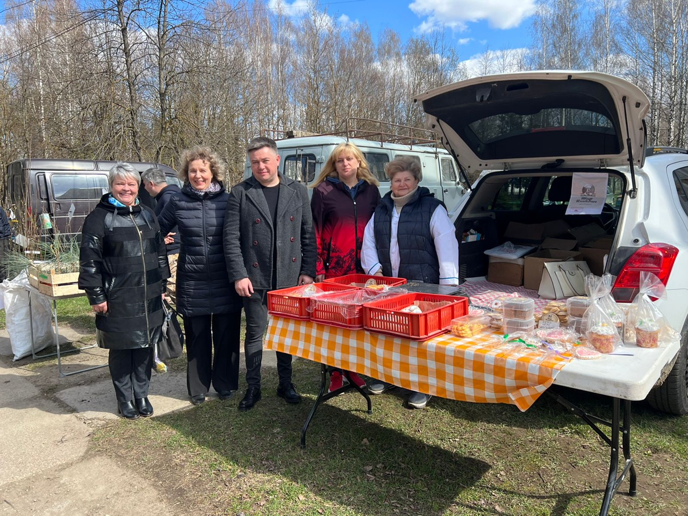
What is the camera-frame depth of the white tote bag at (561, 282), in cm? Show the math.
Opposite edges: (542, 273), (591, 273)
Physical size parallel to the image plane ≈ 37.0 cm
Apparent size = 591 - 542 = 49 px
Focal length ≈ 490 px
Depth = focal length · physical size / apparent size = 490 · 37.0 / 49 = 370.0 cm
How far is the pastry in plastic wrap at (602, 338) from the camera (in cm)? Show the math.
Opposite edges: (587, 338), (618, 338)
Physical size parallel to the image plane ≈ 12.6 cm
Apparent size = 618 - 587 = 31 px
Depth = focal length · physical size / apparent size = 490 · 12.6 / 31 = 199.2 cm
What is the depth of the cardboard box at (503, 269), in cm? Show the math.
Opposite edges: (487, 271), (524, 271)
Physical size parallel to the image plane ≈ 31.0 cm
Apparent size = 524 - 487 = 37 px
Depth = focal length · physical size / apparent size = 490 · 31.0 / 37 = 410.5 cm
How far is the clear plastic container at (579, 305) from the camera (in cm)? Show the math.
Opposite edges: (566, 303), (589, 303)
Physical size parallel to the image plane ≈ 11.1 cm
Apparent size = 589 - 566 = 23 px
Depth = focal length · physical size / apparent size = 490 · 11.1 / 23 = 236.5 cm
